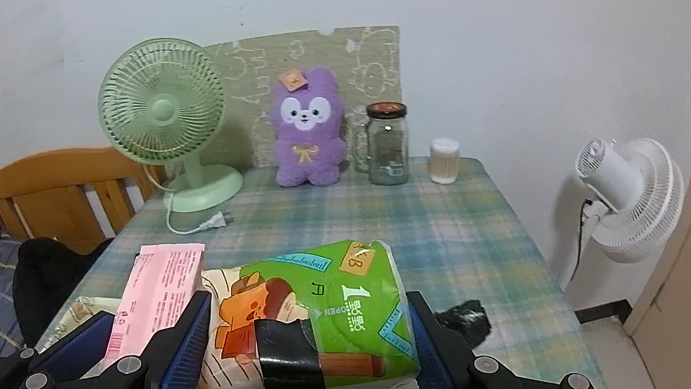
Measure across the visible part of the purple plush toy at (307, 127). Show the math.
Actual size ≈ 12.1 cm
Edges: (274, 130), (340, 125)
Apparent size = √((340 − 274)² + (130 − 125)²) = 66 px
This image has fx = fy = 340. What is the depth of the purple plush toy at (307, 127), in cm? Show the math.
Distance = focal length × actual size / apparent size = 340 × 12.1 / 66 = 62.3 cm
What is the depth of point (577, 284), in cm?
85.0
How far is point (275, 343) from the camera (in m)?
0.095
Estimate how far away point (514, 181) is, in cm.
68.6
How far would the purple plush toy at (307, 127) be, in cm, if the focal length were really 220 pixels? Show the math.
Distance = focal length × actual size / apparent size = 220 × 12.1 / 66 = 40.3 cm
